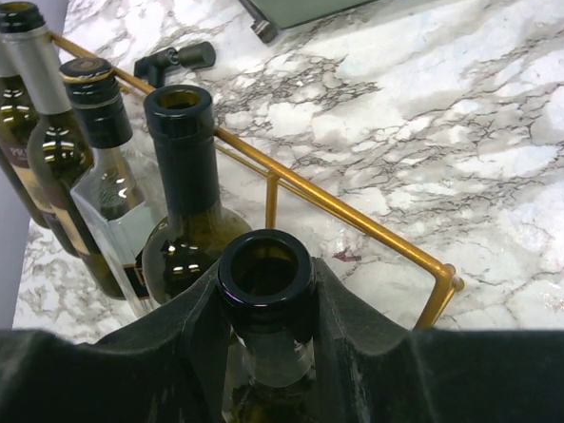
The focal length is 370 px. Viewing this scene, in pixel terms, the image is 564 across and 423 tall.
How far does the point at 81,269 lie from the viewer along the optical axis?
51.8 centimetres

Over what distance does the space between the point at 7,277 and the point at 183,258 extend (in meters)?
0.538

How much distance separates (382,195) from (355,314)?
27.4 centimetres

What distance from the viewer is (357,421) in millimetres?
60

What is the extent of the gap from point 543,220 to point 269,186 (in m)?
0.243

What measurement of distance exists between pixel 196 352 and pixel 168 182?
11.7 centimetres

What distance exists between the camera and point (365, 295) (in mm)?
339

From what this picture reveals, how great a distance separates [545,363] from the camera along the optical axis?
0.103ft

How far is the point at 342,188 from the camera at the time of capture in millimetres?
368

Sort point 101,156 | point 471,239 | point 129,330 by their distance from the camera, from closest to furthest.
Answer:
1. point 129,330
2. point 101,156
3. point 471,239

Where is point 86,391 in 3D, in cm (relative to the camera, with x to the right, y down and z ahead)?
(-2.4, 2.2, 4.5)

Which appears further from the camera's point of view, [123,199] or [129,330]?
[123,199]

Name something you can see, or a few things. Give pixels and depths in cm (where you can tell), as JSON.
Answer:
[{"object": "rack", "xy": [344, 209]}, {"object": "dark neighbour", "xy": [179, 170], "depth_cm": 17.5}, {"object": "wine bottle", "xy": [267, 275], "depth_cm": 14.2}]

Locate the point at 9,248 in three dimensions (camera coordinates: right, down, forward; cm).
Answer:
(-43.1, 5.9, 59.1)

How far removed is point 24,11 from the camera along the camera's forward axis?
0.788 feet

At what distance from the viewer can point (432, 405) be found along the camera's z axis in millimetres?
31

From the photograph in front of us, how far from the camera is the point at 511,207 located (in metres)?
0.299

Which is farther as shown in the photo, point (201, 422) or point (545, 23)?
point (545, 23)
